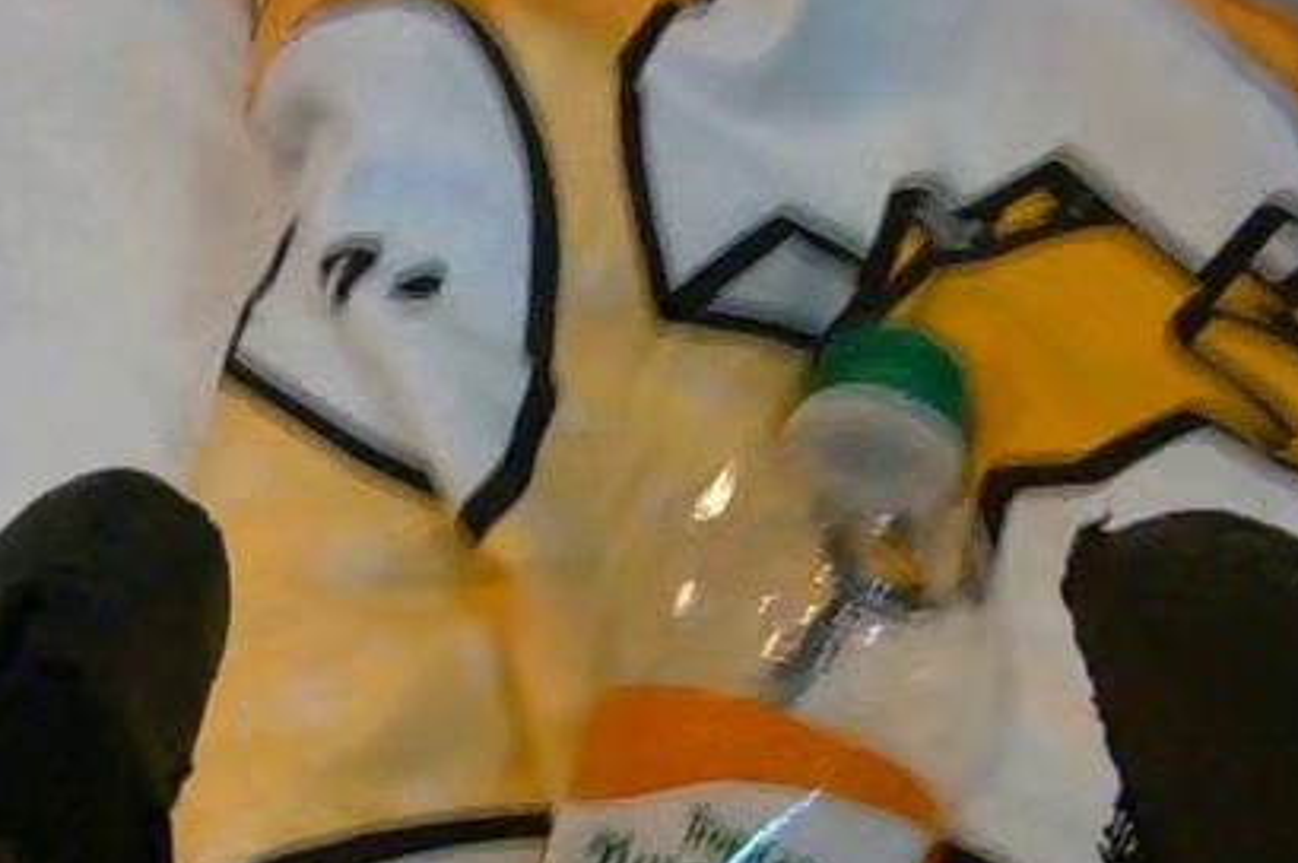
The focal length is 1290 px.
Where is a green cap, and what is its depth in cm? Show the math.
Position in the image: (906, 360)
Edge pixels: (823, 349), (967, 389)
Span in pixels = √((967 − 823)² + (389 − 349)²) = 149 px
Actual span ≈ 2.6 cm
Depth = focal length × actual span / span in pixels = 1290 × 2.6 / 149 = 22.5 cm
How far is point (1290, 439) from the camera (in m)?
0.22
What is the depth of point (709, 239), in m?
0.24
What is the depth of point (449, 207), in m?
0.23
